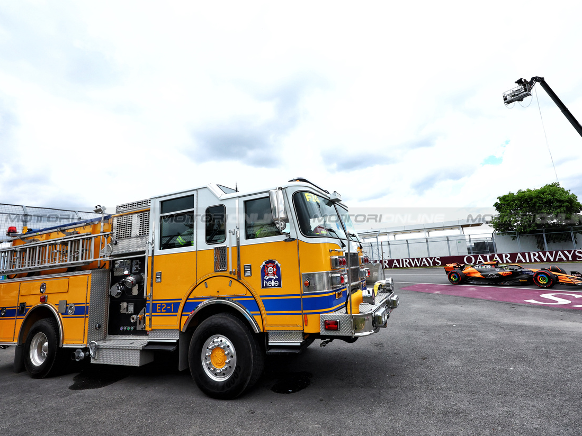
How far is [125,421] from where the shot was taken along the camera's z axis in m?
3.63

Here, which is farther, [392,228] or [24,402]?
[392,228]

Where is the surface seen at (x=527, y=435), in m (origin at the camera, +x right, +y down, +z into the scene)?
(2.22, 2.04, 2.77)

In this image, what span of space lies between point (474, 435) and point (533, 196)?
3489cm

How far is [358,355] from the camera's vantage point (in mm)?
5575

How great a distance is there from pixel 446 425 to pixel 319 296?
1.81 m

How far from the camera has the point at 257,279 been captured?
160 inches

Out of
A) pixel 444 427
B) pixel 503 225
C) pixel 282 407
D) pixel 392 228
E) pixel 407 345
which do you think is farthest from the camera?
pixel 392 228

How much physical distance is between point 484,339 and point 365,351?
2450mm

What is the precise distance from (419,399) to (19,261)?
25.4 feet

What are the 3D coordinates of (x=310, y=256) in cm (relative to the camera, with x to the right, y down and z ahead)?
(25, 48, 377)

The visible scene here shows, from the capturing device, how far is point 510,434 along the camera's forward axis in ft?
9.20

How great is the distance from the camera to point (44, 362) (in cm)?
548

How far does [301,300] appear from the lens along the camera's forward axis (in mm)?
3760

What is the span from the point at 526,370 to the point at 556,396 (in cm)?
88

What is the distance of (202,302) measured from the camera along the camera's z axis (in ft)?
14.1

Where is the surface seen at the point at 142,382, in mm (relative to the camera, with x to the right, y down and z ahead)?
(-2382, 2659, 4996)

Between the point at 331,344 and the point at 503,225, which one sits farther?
the point at 503,225

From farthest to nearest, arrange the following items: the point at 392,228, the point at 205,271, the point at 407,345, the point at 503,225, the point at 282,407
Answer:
the point at 392,228
the point at 503,225
the point at 407,345
the point at 205,271
the point at 282,407

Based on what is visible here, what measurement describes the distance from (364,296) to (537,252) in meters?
23.7

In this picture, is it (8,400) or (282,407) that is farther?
(8,400)

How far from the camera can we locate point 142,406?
13.2ft

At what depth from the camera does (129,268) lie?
5.30 meters
